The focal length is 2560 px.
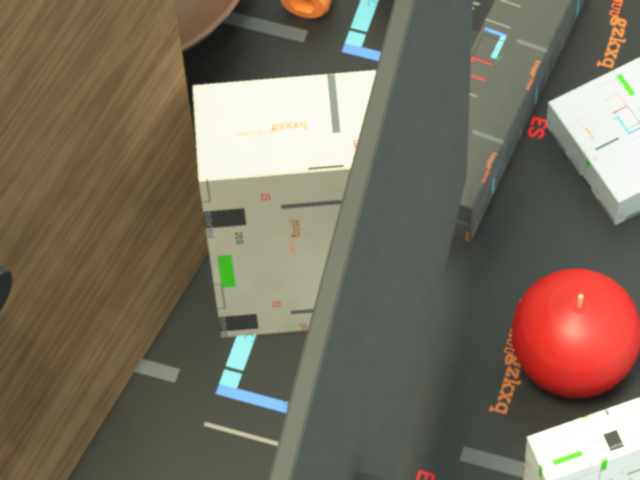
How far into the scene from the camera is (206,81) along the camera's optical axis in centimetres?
151.0

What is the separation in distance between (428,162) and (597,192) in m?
0.33

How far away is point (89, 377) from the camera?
1.35 m

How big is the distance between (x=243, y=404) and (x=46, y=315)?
18.8 cm

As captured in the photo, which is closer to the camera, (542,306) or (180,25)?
(542,306)

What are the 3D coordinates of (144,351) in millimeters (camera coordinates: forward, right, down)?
(1418, -97, 62)

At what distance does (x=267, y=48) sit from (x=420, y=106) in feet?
1.49

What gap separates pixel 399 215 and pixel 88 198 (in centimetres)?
22.0

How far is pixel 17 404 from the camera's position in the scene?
1266 mm

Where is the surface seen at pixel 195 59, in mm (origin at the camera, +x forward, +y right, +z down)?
(1517, -74, -107)

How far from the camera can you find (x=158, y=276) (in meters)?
1.39

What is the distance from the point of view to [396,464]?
4.148 feet

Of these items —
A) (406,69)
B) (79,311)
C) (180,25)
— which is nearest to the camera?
(406,69)

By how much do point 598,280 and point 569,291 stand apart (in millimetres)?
19

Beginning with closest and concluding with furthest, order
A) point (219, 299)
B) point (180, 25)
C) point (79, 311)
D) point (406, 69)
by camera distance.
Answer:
point (406, 69) → point (79, 311) → point (219, 299) → point (180, 25)

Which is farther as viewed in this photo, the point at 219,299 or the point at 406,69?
the point at 219,299

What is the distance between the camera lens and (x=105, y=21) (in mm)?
1165

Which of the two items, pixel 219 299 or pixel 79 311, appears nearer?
pixel 79 311

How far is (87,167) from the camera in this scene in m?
1.22

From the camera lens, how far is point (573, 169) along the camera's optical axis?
1.47 meters

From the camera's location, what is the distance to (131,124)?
1251mm

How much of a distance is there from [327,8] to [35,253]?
0.37m

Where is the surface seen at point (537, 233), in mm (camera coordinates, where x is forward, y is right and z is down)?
(1453, 123, -4)
